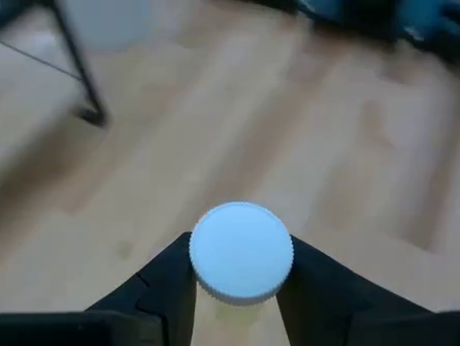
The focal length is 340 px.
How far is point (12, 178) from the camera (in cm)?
28.7
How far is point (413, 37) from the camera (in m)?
0.327
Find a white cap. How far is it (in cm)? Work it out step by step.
Pixel: (241, 246)
Opposite edges: (190, 253), (293, 253)
Apparent size = 293 - 190 = 103 px
Real size ≈ 2.6 cm
Depth = focal length · real size / apparent size = 340 · 2.6 / 103 = 8.6 cm
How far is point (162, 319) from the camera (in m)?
0.057
